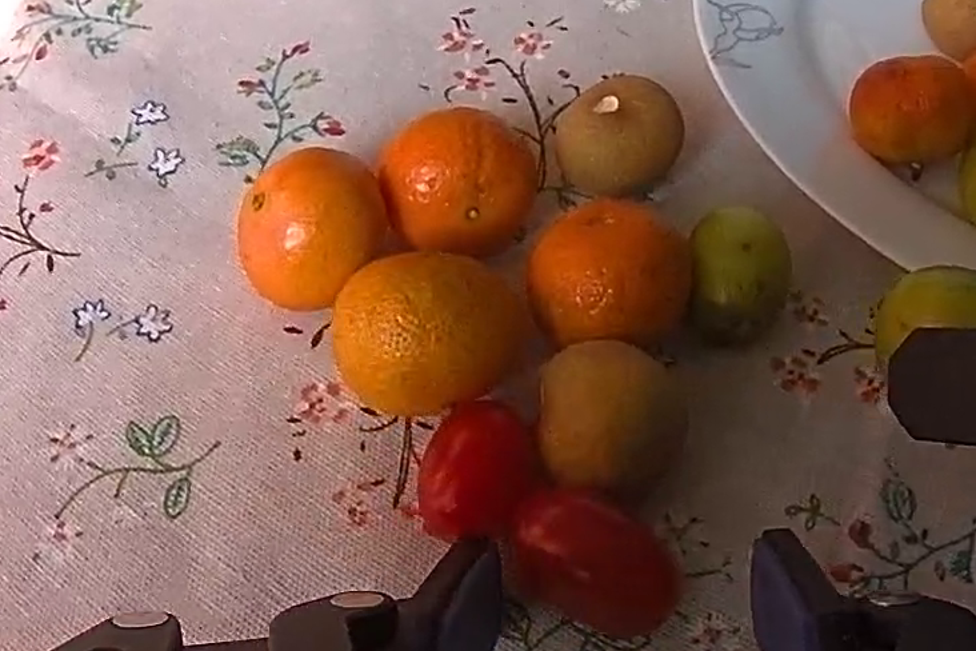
Someone sees this photo directly on a screen. Which half, right or left, should they look at to find the green fruit at pixel (740, 270)?
Right.
With the camera turning rightward, would whatever is at the centre of the current view leave the shot later or earlier than the green fruit at pixel (740, 270)?
Earlier.
